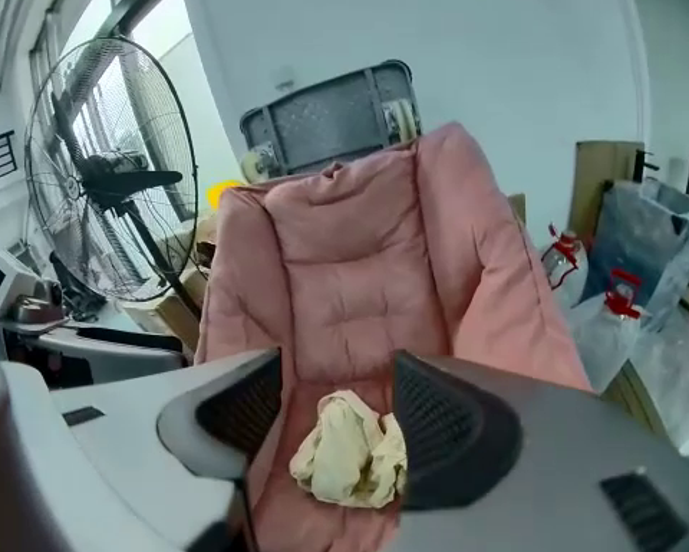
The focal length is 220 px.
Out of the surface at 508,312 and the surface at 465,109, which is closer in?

surface at 508,312

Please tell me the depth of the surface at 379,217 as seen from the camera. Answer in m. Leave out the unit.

0.46

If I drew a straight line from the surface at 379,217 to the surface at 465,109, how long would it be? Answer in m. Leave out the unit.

0.78

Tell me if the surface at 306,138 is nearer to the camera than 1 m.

yes

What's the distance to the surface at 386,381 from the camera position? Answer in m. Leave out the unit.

0.50

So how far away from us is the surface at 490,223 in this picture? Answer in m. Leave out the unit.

0.34

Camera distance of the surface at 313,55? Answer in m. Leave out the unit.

0.64

